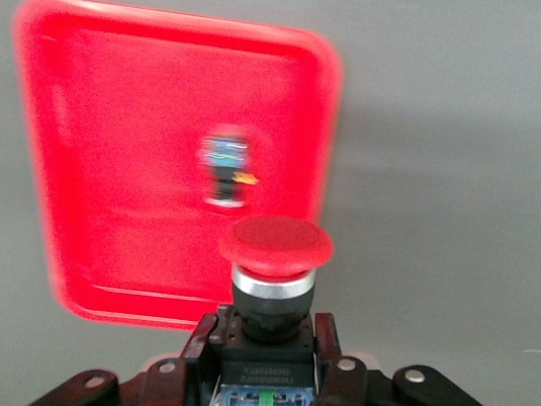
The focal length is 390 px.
- Camera-to-red button at (x=276, y=252) range in millimeters?
= 129
- Roughly how far is the red button at (x=276, y=252) from the surface at (x=179, y=175) in the actual scene in millimeters?
= 298
- What is the depth value of the surface at (x=71, y=207) in millimeters?
= 419
- What's the camera's distance to the surface at (x=454, y=93) in millimeters?
= 358
- Let me know the depth of the surface at (x=447, y=261). In millimeters, please.
= 436
